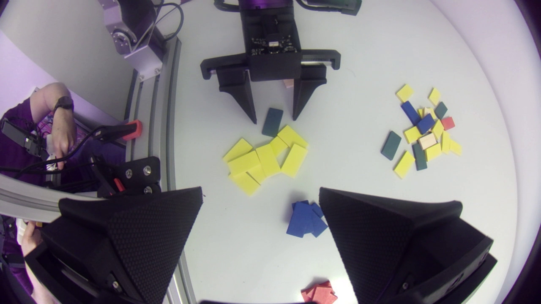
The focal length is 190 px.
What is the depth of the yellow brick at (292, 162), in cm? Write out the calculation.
Actual size ≈ 4.1 cm
Edges: (286, 174), (301, 146)
Size in pixels = √((301 − 286)² + (174 − 146)²) = 32 px
Depth = focal length × actual size ÷ size in pixels = 190 × 4.1 ÷ 32 = 24.3 cm
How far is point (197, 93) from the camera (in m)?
0.316
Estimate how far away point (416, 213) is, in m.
0.044
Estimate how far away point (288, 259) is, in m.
0.222
